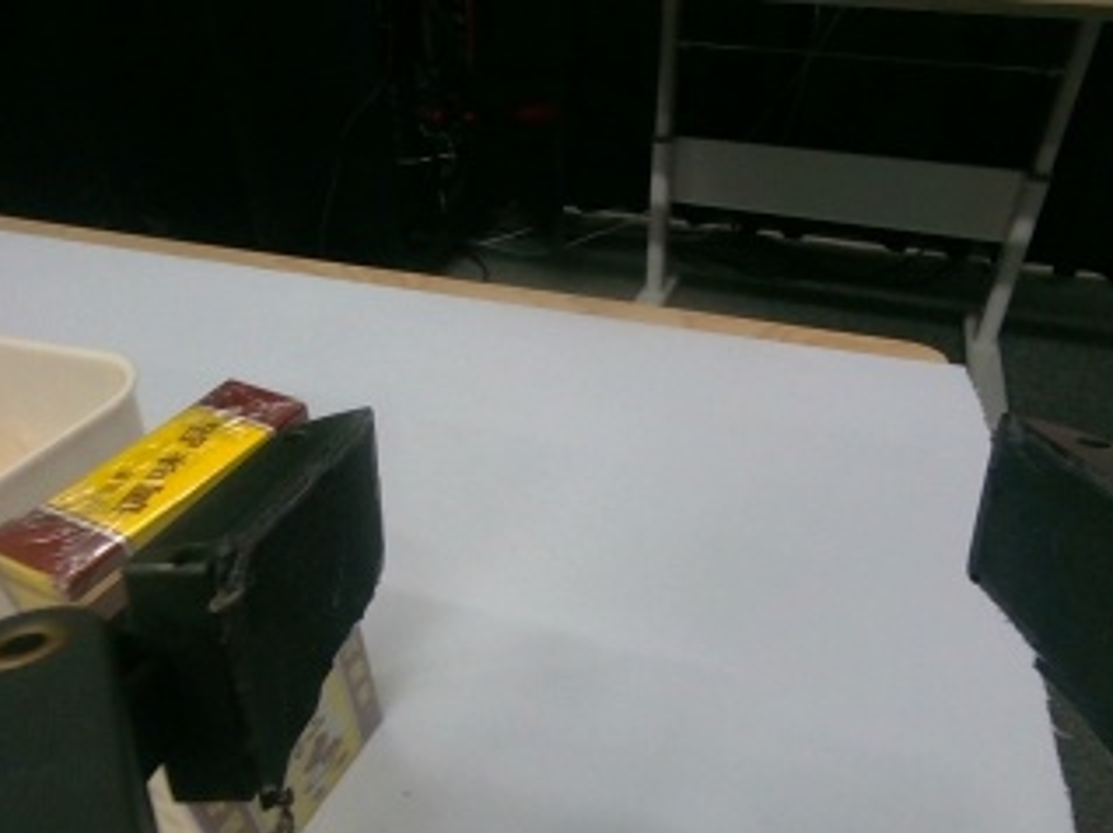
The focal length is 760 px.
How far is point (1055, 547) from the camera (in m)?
0.08
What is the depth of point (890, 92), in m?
1.57
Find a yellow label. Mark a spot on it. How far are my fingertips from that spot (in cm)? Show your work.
Where the fingertips would meet: at (661, 463), depth ≈ 11.2 cm
Yellow label: at (162, 474), depth ≈ 14.9 cm
Ahead = object depth − fingertip depth = 14.9 − 11.2 = 3.7 cm
Right of the fingertips ≈ -9.5 cm
Down from the fingertips ≈ 0.4 cm
Total distance = √(ahead² + right² + down²) = √(3.7² + (-9.5)² + 0.4²) = 10.2 cm
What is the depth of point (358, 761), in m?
0.23
